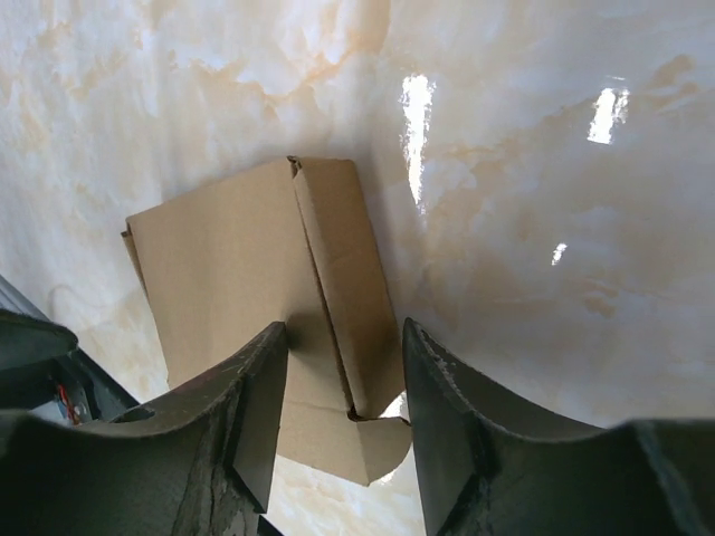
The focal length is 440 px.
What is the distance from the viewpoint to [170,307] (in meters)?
0.20

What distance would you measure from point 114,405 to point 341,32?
404 mm

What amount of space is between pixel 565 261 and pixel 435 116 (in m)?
0.05

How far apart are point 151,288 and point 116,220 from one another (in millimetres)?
97

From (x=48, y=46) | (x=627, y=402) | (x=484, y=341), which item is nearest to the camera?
(x=627, y=402)

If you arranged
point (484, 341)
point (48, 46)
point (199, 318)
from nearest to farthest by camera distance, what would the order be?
point (484, 341) < point (199, 318) < point (48, 46)

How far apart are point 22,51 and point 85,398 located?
0.32 metres

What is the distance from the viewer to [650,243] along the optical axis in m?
0.10

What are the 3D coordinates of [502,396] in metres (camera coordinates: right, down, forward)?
(0.028, 0.025, 0.086)

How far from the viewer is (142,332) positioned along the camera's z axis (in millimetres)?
311

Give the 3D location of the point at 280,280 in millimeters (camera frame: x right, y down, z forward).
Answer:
(-25, 3, 143)

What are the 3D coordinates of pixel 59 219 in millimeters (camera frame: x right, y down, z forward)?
(-240, -42, 349)

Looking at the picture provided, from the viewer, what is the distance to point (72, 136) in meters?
0.28

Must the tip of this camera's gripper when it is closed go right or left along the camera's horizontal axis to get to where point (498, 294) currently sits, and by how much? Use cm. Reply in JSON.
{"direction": "right", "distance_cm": 4.5}

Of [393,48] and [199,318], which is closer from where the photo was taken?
[393,48]

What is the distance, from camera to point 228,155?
0.18 meters

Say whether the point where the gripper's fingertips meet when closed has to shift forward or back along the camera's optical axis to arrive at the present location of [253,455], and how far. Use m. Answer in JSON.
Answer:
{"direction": "back", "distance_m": 0.060}

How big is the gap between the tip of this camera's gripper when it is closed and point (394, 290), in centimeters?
2.1

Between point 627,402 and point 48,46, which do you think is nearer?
point 627,402

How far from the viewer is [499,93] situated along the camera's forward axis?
109 mm

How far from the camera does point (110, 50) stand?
0.22 metres

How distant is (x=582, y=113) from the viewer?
99 millimetres

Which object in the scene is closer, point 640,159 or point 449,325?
point 640,159

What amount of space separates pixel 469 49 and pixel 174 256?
0.459 ft

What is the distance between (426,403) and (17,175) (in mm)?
438

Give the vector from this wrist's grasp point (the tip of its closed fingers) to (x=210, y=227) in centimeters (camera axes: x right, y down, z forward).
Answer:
(-5.1, -3.7, 1.3)

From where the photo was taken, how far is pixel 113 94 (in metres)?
0.23
